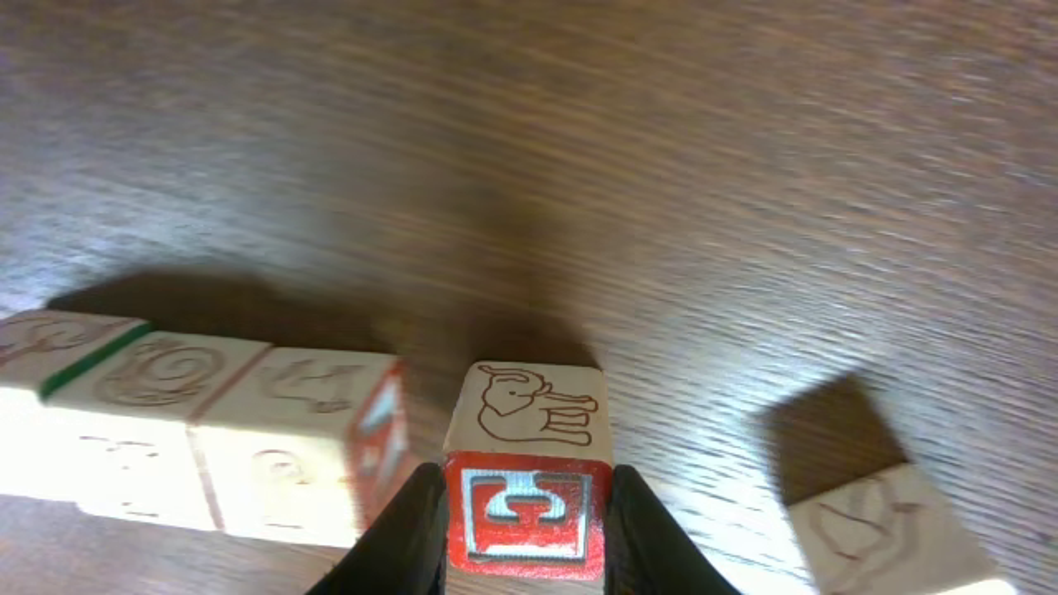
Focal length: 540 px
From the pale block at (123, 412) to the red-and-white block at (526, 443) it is 3 in.
